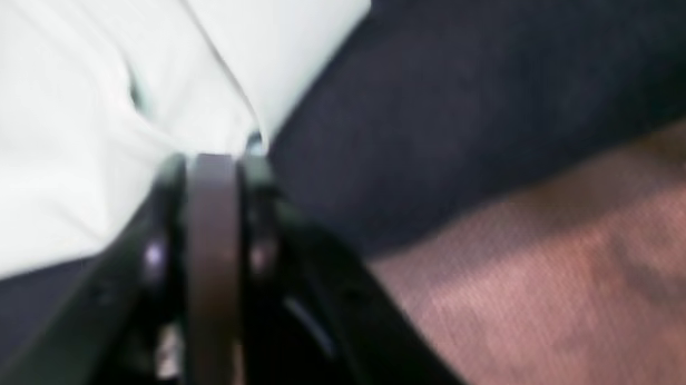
Prompt: If I'm looking through this camera, how far away is the point at (380, 239) (mm)?
Response: Roughly 169 millimeters from the viewpoint.

Prompt: Could you work out the distance between the point at (380, 239) and the point at (266, 227) (mm)?
Response: It comes to 77 millimeters.

Prompt: How far from the camera would you say the point at (444, 90) is (mm)?
Response: Maybe 165 millimeters.

Prompt: Report the depth value at the point at (96, 41). (in mm)
Response: Close to 153 millimeters.

Prompt: How far is the point at (444, 90) from the point at (96, 41) (mm)?
Response: Around 90 millimeters, point to point.

Prompt: Between the point at (126, 85) and the point at (500, 28), how far is it (mm)?
Response: Around 95 millimeters.

Prompt: Could you estimate how far the point at (126, 85) is from the camera (mm)?
Response: Around 154 millimeters.

Prompt: What depth would a depth sensor at the camera report for the point at (353, 61) (mm)?
Response: 162 millimeters, roughly.

